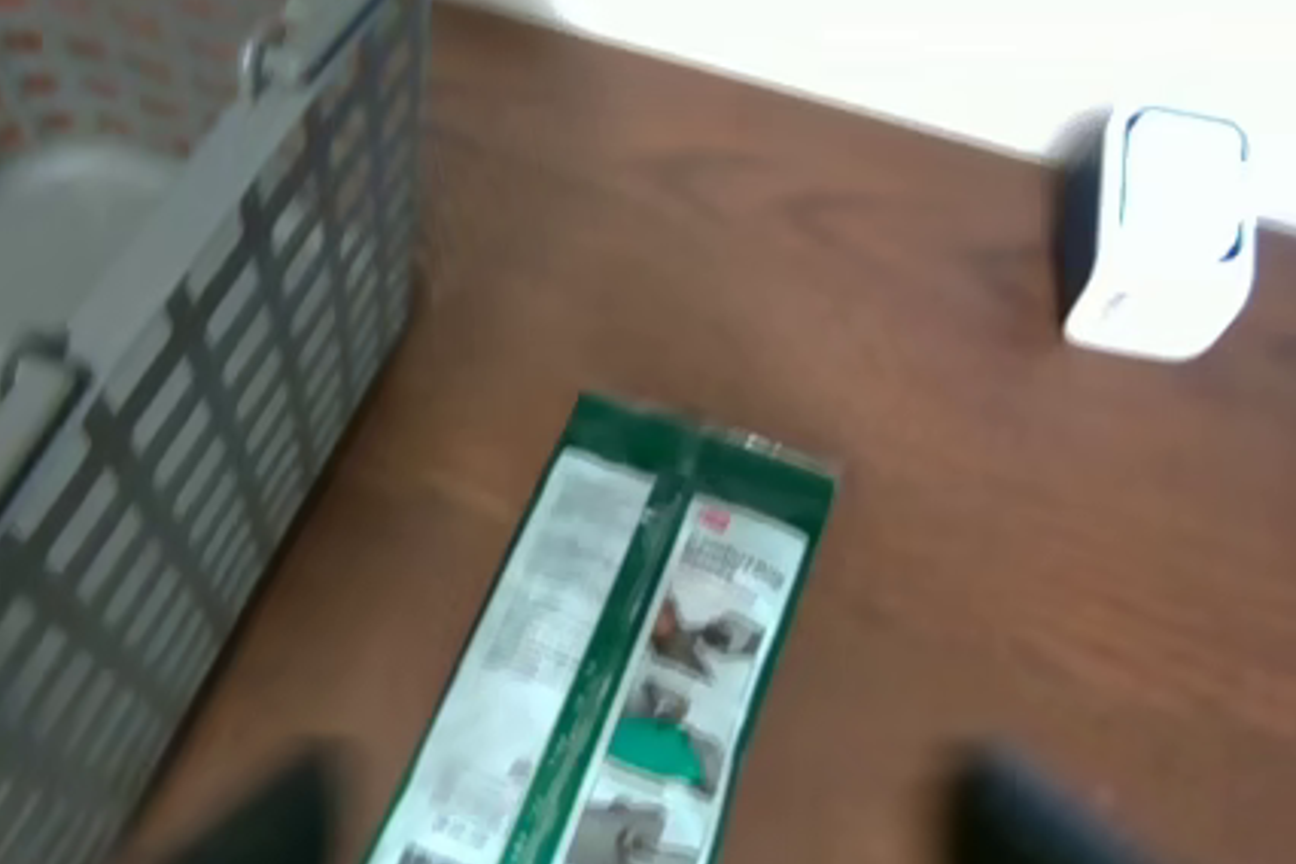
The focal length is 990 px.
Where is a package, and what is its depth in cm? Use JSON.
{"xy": [543, 853], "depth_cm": 40.4}
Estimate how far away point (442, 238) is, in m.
0.56
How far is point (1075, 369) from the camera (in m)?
0.57
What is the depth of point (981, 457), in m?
0.54
